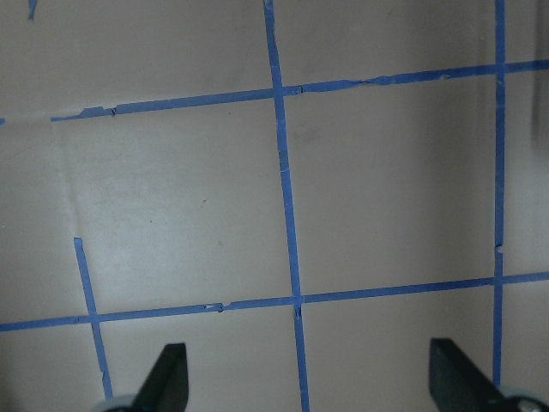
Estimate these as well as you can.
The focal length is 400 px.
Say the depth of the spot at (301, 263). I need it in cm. 46.9 centimetres.
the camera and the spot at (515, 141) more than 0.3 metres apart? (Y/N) Y.
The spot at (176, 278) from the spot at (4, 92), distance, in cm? 27.8 centimetres.
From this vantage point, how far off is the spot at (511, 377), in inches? 19.6 inches.
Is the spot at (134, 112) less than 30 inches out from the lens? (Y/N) Y.
